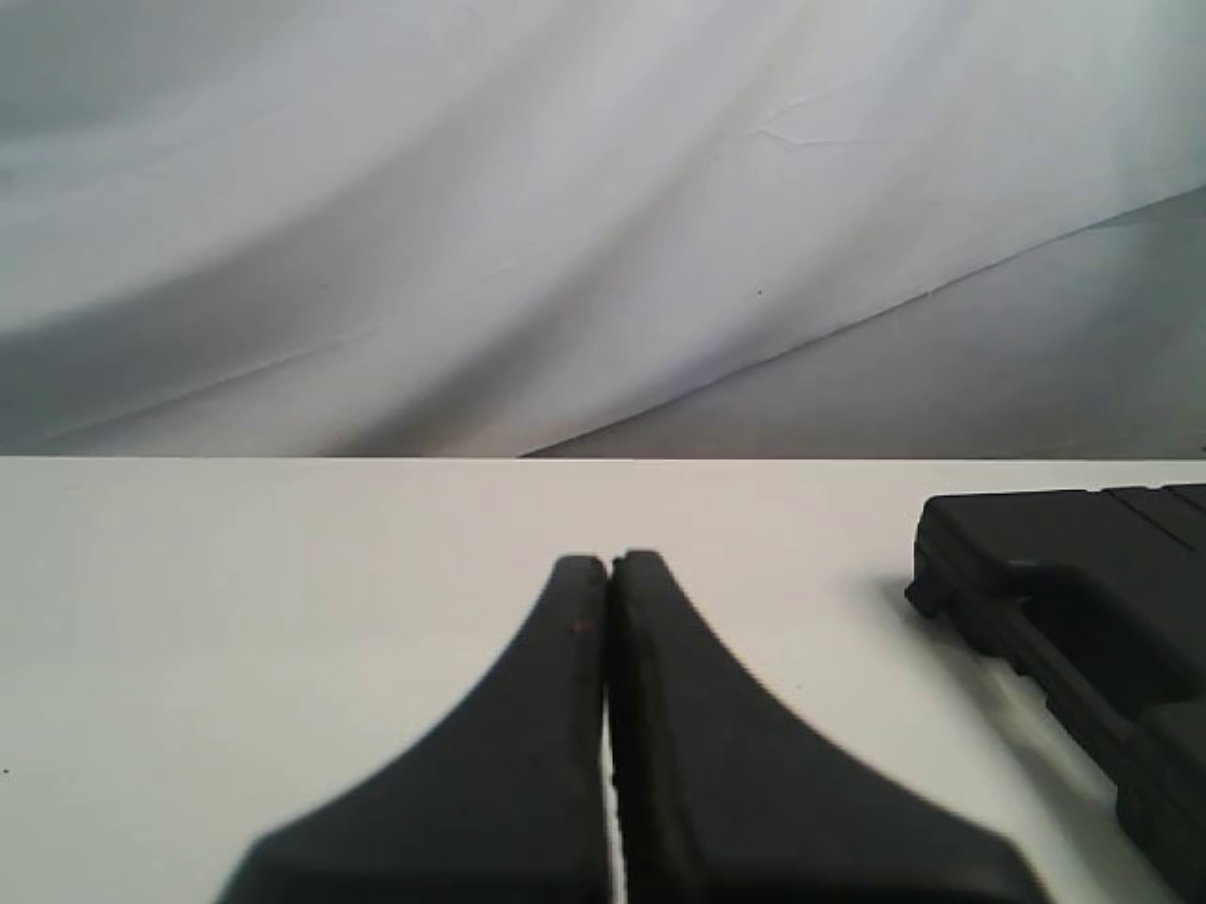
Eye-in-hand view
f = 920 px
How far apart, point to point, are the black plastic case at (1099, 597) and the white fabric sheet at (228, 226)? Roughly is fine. about 79cm
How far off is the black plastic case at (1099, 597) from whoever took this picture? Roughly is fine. about 45cm
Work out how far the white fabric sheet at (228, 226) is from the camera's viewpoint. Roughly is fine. about 89cm
